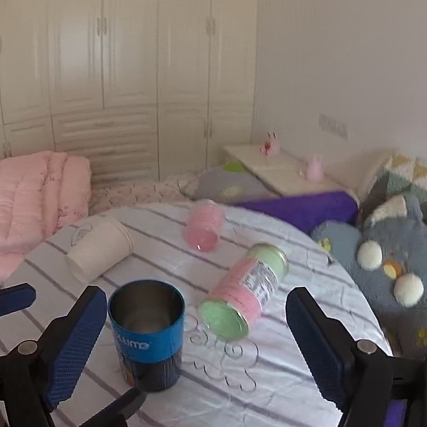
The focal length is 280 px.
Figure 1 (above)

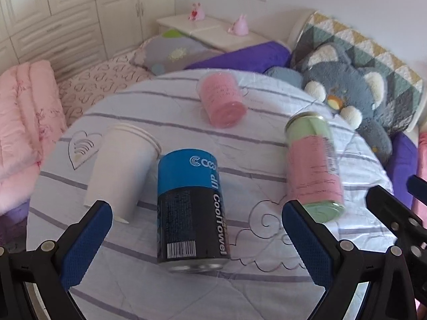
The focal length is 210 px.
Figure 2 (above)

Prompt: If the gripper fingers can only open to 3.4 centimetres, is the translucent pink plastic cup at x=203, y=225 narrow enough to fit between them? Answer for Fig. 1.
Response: No

